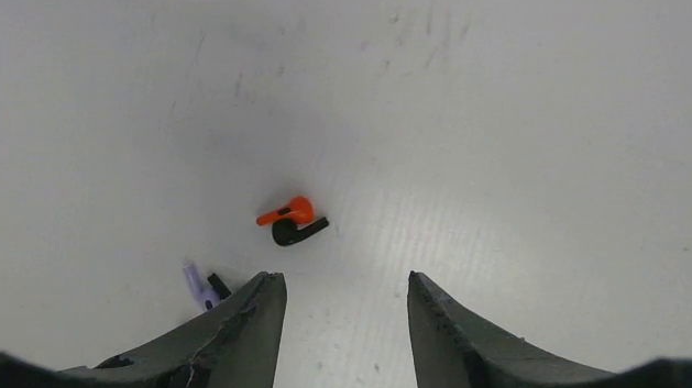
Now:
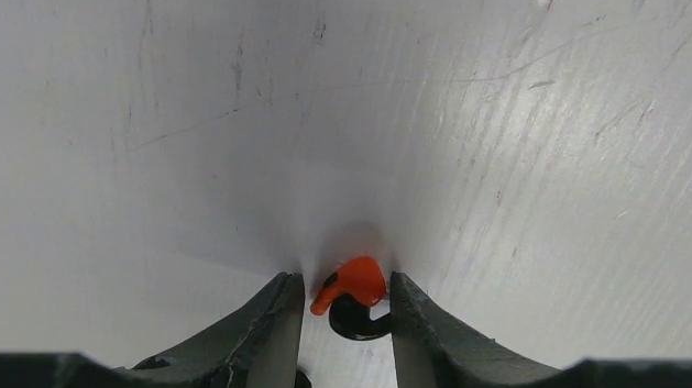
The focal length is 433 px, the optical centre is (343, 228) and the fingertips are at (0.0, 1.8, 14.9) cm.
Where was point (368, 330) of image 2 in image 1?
[297, 234]
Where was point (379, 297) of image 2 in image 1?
[309, 220]
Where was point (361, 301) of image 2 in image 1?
[295, 218]
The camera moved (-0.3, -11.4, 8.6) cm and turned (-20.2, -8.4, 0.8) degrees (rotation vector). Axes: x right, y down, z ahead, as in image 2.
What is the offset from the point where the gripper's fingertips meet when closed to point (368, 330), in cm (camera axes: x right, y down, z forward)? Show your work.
Same point in image 1: (297, 234)
Lens distortion: small
Without the rotation = (297, 234) rotated by (20.2, 8.4, -0.8) degrees = (359, 76)
Disparity in y = 76 − 330 = -254 px
Pixels from centre = 76 − 228 = -152 px
Depth = (focal length × move down − pixels from centre × move ahead) / disparity = (433 × (-11.4) − (-152) × 8.6) / (-254) = (-4936.2 − (-1307.2)) / (-254) = -3629 / (-254) = 14.3 cm
Right of the camera = (x − centre x) × depth / focal length = (368 − 343) × 14.3 / 433 = 0.8 cm
Down from the camera = (y − centre y) × depth / focal length = (330 − 228) × 14.3 / 433 = 3.4 cm
From the fingertips = (right, down, depth) − fingertips = (0.8, 3.4, 14.3) − (0.0, 1.8, 14.9) = (0.8, 1.6, -0.6) cm
Between the fingers? yes
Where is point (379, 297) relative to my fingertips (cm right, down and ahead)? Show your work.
Same point in image 1: (309, 220)
Lens distortion: small
Without the rotation = (309, 220) rotated by (20.2, 8.4, -0.8) degrees = (372, 59)
Disparity in y = 59 − 297 = -238 px
Pixels from centre = 59 − 228 = -169 px
Depth = (focal length × move down − pixels from centre × move ahead) / disparity = (433 × (-11.4) − (-169) × 8.6) / (-238) = (-4936.2 − (-1453.4)) / (-238) = -3482.8 / (-238) = 14.6 cm
Right of the camera = (x − centre x) × depth / focal length = (379 − 343) × 14.6 / 433 = 1.2 cm
Down from the camera = (y − centre y) × depth / focal length = (297 − 228) × 14.6 / 433 = 2.3 cm
From the fingertips = (right, down, depth) − fingertips = (1.2, 2.3, 14.6) − (0.0, 1.8, 14.9) = (1.2, 0.5, -0.3) cm
Between the fingers? yes
